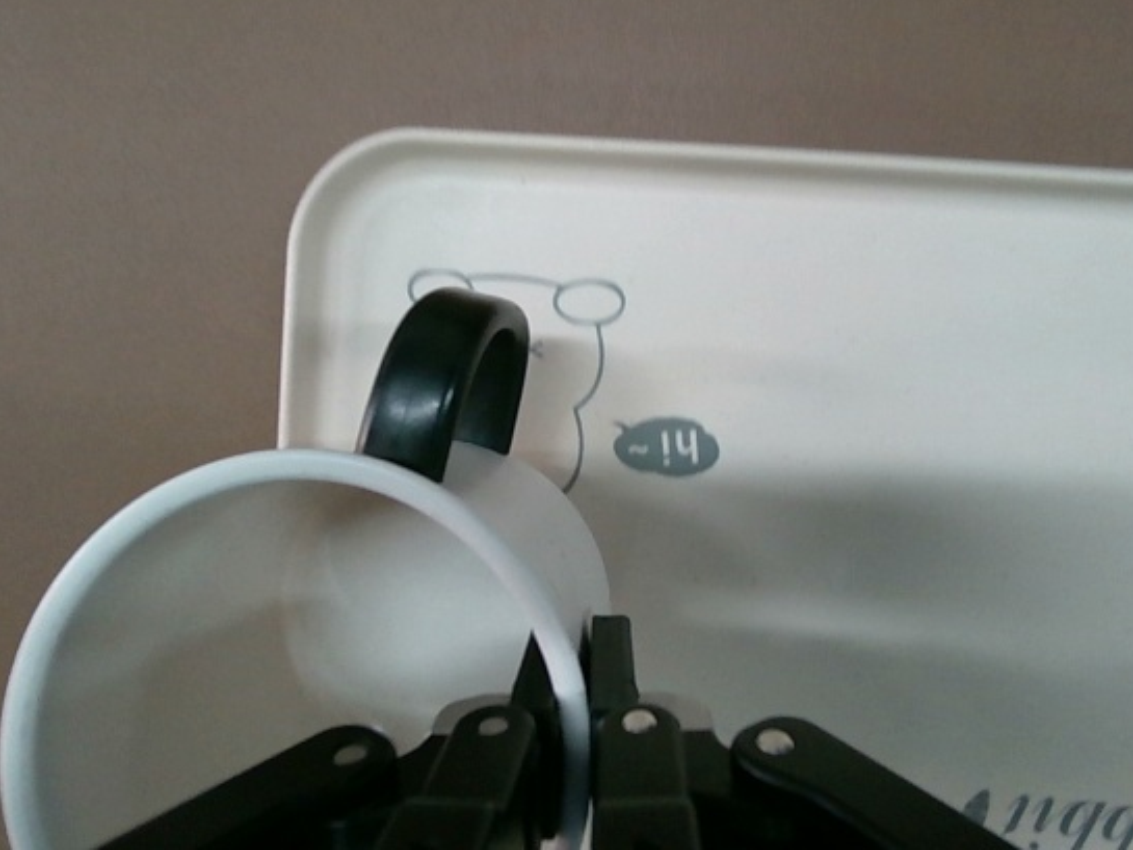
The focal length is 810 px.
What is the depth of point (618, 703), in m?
0.13
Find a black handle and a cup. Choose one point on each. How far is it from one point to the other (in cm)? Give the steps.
Black handle: pixel (448, 383), depth: about 14.2 cm
Cup: pixel (281, 595), depth: about 17.4 cm
Gap in the image plane: about 6.4 cm
Depth gap = 17.4 - 14.2 = 3.2 cm
Straight-line distance = sqrt(gap in the image plane^2 + depth gap^2) = sqrt(6.4^2 + 3.2^2) = 7.2 cm
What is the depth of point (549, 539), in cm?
16.2
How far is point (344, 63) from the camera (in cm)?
22.3
